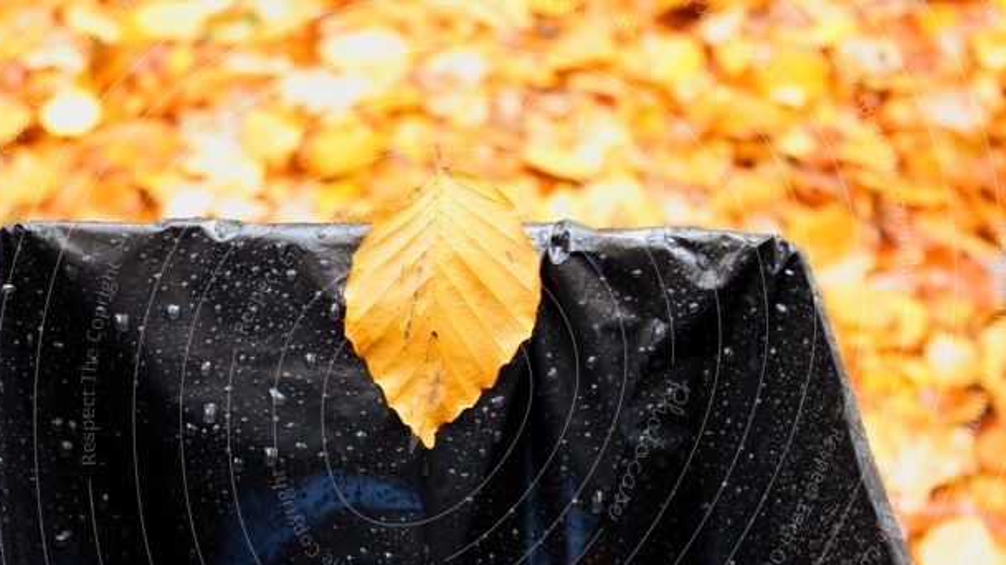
distance camera the trash bin at (405,552)
I need it in millimetres. Just the number.
Answer: 683
How far is the autumn leaf at (443,299) from where the picture was taken in millimetres? Just the number.
Answer: 646
What's the z-distance of the surface at (94,56) from the camera in millimetres? Just the number.
Answer: 809
Camera distance of the surface at (947,258) in millimetres? Just the number.
Answer: 762
How far is it from the autumn leaf at (443,299) over to the trash bin at (405,552) in millimetres? Just the number.
Answer: 91
Now find how far the surface at (94,56) is from the surface at (947,258). I need it in millimetres. Just the number.
Answer: 342
Report the depth value at the surface at (213,512). I need it in millimetres. Just the number.
Answer: 678
What depth does the camera see the surface at (415,539) at in millimetres? Just the number.
Answer: 681
